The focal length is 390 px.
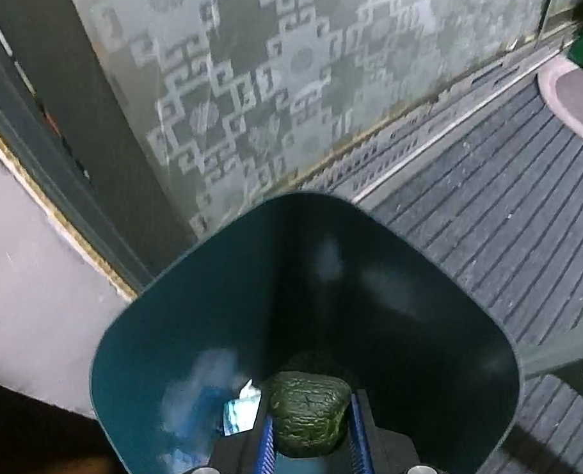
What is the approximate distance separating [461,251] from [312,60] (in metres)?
0.37

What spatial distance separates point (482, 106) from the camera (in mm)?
696

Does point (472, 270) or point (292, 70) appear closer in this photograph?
point (292, 70)

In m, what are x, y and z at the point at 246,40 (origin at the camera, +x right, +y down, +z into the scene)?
(-0.038, -0.165, 0.296)

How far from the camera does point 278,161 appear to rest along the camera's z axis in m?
0.43

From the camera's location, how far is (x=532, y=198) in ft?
2.01

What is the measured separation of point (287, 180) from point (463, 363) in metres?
0.29

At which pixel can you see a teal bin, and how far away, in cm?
(314,265), 33.4 cm

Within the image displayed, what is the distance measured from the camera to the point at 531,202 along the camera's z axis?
0.61 meters

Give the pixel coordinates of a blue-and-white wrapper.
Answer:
[244, 412]

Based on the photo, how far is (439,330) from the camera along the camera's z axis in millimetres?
266

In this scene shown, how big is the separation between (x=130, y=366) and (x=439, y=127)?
0.60 metres

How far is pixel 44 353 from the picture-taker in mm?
273

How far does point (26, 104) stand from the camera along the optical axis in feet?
0.61

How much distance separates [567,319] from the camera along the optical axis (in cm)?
48.3

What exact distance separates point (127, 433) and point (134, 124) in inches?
8.63

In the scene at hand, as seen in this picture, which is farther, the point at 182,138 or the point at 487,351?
the point at 182,138

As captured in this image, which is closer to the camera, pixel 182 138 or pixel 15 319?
pixel 15 319

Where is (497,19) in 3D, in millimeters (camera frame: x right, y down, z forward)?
(350, -403, 550)
